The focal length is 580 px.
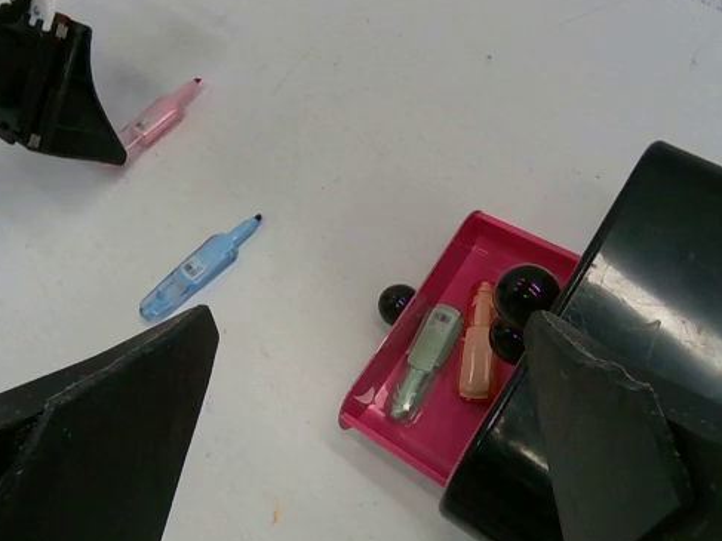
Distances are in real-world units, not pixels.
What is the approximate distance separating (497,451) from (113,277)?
37.5cm

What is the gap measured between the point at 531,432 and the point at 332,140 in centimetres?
35.3

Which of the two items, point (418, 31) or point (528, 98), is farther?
point (418, 31)

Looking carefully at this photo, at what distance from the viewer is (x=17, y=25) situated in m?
0.405

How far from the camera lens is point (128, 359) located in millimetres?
109

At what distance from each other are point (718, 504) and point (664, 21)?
21.81 inches

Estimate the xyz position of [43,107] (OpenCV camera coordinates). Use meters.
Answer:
(-0.227, -0.117, 0.424)

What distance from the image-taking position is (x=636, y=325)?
8.43 inches

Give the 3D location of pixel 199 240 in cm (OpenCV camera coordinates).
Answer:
(-13.1, -2.4, 48.1)

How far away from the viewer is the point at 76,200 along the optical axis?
520mm

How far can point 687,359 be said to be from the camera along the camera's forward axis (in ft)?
0.676

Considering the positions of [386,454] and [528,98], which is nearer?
[386,454]

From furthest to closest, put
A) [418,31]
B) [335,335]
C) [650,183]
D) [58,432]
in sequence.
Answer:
[418,31], [335,335], [650,183], [58,432]

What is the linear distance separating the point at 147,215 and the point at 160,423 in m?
0.412

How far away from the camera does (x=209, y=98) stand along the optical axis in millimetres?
543

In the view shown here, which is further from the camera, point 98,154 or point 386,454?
point 98,154

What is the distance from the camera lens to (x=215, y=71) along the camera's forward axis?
0.557 m

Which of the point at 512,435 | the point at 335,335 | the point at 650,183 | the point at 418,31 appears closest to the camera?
the point at 512,435

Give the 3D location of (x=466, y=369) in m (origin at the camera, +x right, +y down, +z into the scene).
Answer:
(0.069, 0.065, 0.378)

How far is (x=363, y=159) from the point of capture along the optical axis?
0.489m

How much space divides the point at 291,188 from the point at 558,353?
0.388m

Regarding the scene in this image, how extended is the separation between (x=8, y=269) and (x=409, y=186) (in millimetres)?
345

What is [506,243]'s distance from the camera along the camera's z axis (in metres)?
0.408
